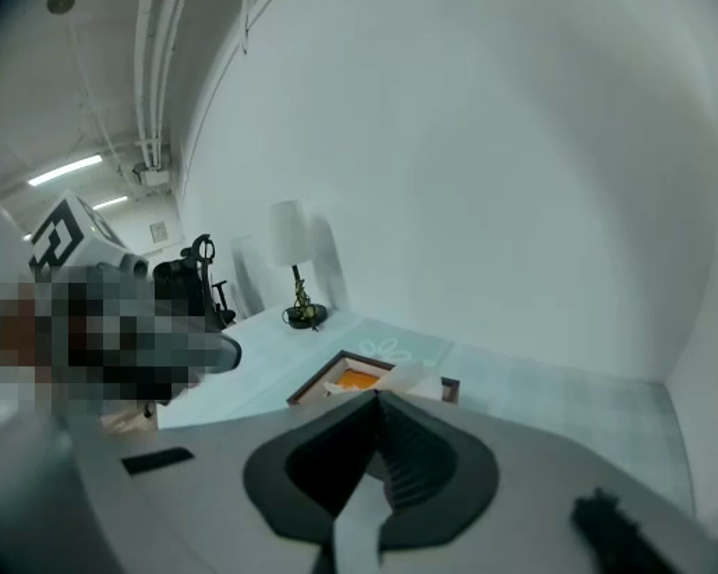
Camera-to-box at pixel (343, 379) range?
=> 31.9 centimeters from the camera.
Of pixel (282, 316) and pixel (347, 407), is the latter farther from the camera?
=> no
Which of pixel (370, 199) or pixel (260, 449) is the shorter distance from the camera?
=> Pixel (260, 449) is the nearer one.
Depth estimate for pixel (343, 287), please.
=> The depth is 68.6 centimeters.
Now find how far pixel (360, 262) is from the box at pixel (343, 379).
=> Roughly 35.3 centimeters in a straight line.
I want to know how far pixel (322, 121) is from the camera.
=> Pixel (322, 121) sits about 50.7 centimeters away.
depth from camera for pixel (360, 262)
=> Somewhere near 59.7 centimeters.
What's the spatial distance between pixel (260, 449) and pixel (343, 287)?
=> I'd say 63.5 centimeters.
